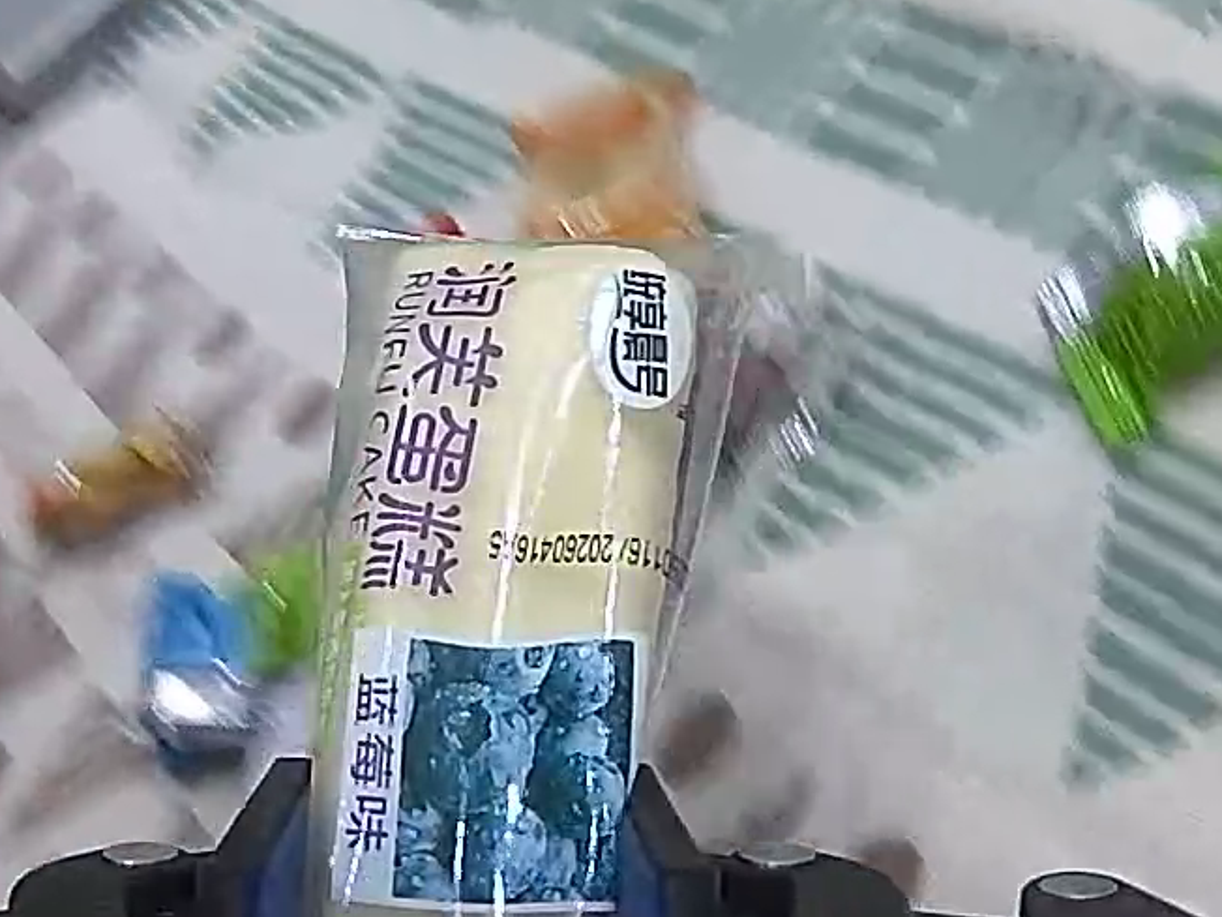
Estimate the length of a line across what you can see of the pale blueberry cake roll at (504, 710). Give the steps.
True span ≈ 3.1 cm
Opposite edges: (318, 688), (645, 728)
Apparent span = √((645 − 318)² + (728 − 688)²) = 329 px
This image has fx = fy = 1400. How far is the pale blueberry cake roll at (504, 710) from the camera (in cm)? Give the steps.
Depth = focal length × true span / apparent span = 1400 × 3.1 / 329 = 13.2 cm
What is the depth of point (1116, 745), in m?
0.213
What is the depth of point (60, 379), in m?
0.404
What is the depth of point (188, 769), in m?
0.301
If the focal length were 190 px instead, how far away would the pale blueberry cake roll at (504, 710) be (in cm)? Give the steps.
Depth = focal length × true span / apparent span = 190 × 3.1 / 329 = 1.8 cm
